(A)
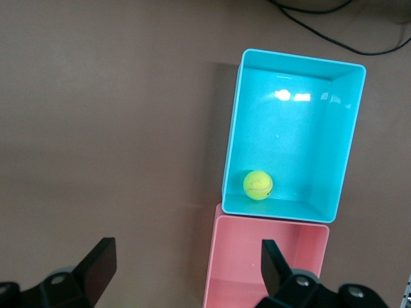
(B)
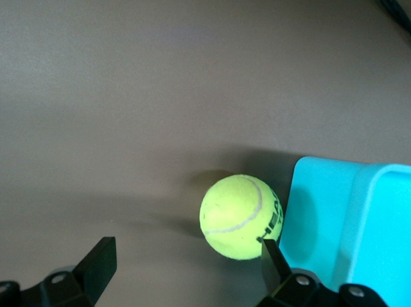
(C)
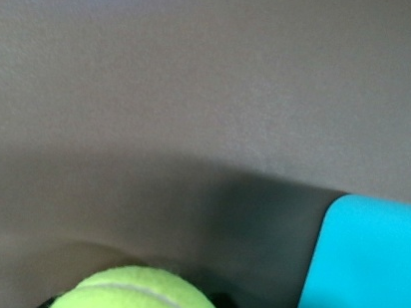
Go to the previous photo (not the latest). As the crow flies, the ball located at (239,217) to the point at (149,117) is 4.5 inches.
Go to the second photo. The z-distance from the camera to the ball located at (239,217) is 6.7 inches.
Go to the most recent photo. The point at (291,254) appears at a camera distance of 6.6 inches.
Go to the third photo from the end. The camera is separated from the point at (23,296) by 4.1 inches.
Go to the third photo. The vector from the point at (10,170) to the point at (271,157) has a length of 3.9 inches.
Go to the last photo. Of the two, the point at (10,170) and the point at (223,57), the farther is the point at (223,57).
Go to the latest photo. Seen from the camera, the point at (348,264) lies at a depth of 5.7 inches.
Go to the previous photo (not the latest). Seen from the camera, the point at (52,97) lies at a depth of 7.8 inches.
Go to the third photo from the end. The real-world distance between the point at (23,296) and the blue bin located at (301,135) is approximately 22.9 inches.
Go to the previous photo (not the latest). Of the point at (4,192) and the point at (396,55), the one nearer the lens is the point at (4,192).
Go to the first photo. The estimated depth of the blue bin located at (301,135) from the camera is 23.2 inches.
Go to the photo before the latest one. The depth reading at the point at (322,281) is 6.8 inches.
